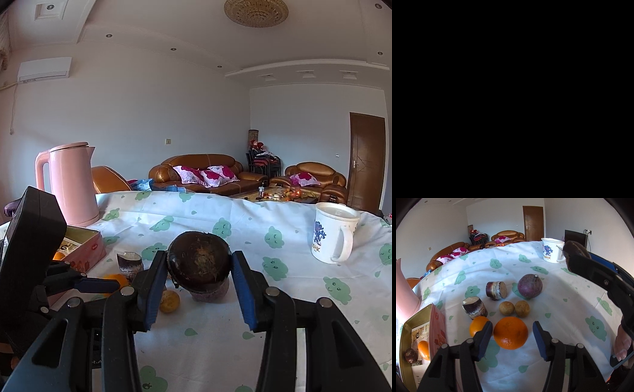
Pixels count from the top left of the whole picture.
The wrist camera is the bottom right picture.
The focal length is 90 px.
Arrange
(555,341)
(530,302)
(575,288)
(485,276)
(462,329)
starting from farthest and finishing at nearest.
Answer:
(485,276), (575,288), (530,302), (462,329), (555,341)

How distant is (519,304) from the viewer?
0.150m

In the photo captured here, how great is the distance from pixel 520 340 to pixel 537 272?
0.731 ft

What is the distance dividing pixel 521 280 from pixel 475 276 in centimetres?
18.2

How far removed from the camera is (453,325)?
0.154 meters

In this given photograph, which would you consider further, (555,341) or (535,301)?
(535,301)

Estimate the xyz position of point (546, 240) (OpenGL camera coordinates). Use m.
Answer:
(0.129, 0.223, -0.271)

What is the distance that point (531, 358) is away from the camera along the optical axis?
0.350 feet

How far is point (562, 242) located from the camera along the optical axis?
0.897 ft

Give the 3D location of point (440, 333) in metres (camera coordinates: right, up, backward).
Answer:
(-0.133, -0.061, -0.119)

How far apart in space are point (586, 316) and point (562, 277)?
0.471ft

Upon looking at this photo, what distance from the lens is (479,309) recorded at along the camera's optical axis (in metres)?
0.146

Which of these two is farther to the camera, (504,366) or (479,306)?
(479,306)

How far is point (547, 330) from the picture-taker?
0.443 ft

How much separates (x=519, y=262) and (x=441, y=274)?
0.324m

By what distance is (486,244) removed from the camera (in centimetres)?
282.7

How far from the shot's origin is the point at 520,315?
15.2 cm

